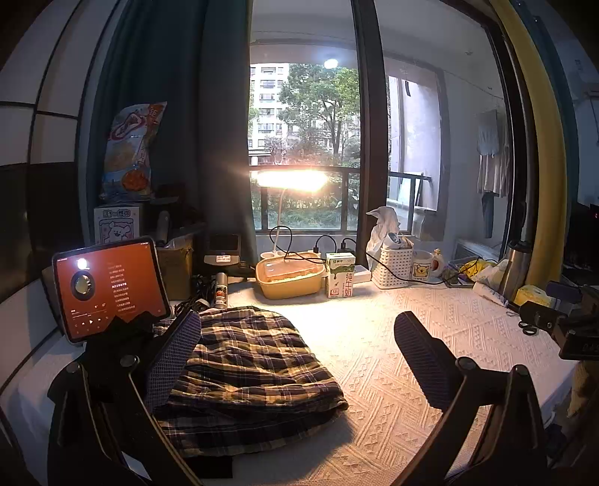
Is the spot at pixel x=455, y=129 or is the spot at pixel x=227, y=417 the farther one from the camera?
The spot at pixel x=455, y=129.
Is the mug at x=423, y=266 or is the lit desk lamp at x=291, y=180 the farther one from the camera?
The mug.
Is the white basket at x=394, y=267 or is the tablet at x=109, y=288 the farther one from the camera?
The white basket.
Is the spot at pixel x=228, y=232 or is the plaid pants at x=247, y=370 the farther one from the camera?
The spot at pixel x=228, y=232.
Is the spot at pixel x=436, y=185 or is the spot at pixel x=178, y=88 the farther one from the camera?
The spot at pixel x=436, y=185.
Is the milk carton at x=340, y=275 or is the spot at pixel x=113, y=343 the farther one from the camera?
The milk carton at x=340, y=275.
How far away does the yellow tub at x=289, y=279 sit from the point where this was shot? Measure in centimetres.
53.2cm.
How far is the tablet at x=109, y=288 to the spot at pixel x=228, y=232? Measure in centimetres.
33.3cm.
